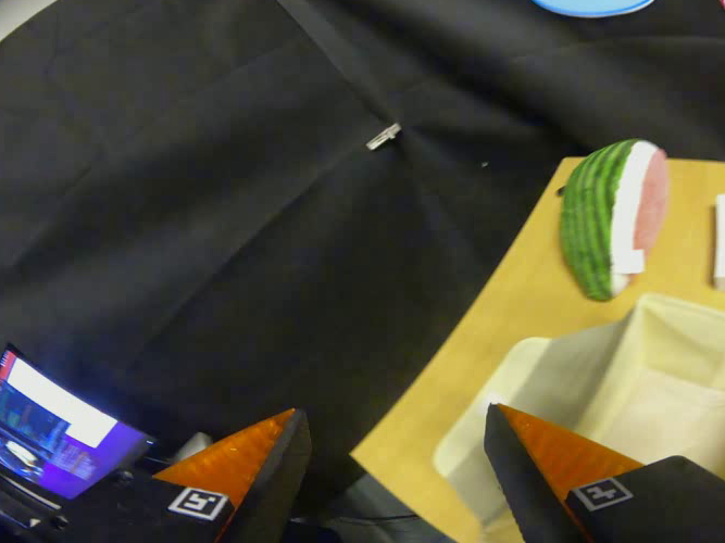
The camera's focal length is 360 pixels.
- Distance of the counter at (474, 343) from the lens? Measure in millimeters.
- 553 millimeters
- If you measured from the camera, how much farther would the point at (267, 202) be than the watermelon slice at (613, 217)? Measure in millimeters.
- 423 millimeters
- From the camera's point of view, is the storage box at (659, 387) or the point at (180, 250) farther away?
- The point at (180, 250)
- What's the length of the vector from the storage box at (659, 387) to the counter at (474, 343)? Measure in millimeters.
- 312 millimeters
